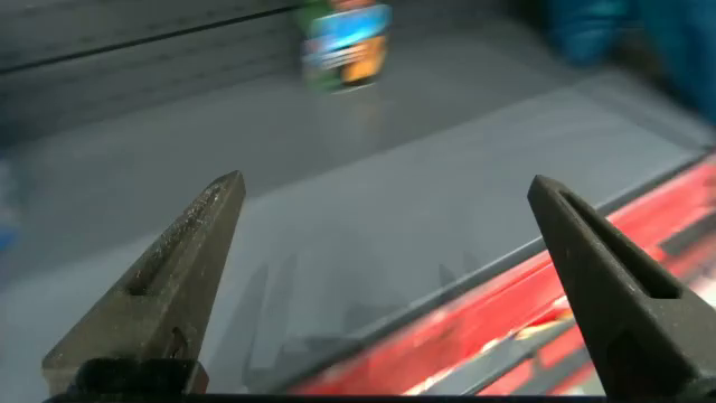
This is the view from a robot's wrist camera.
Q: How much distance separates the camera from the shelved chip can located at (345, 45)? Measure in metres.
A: 0.34 m
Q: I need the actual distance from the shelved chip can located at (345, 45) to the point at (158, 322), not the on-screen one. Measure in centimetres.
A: 32 cm
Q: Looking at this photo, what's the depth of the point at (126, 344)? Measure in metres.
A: 0.07 m
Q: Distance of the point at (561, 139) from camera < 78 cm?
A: Yes
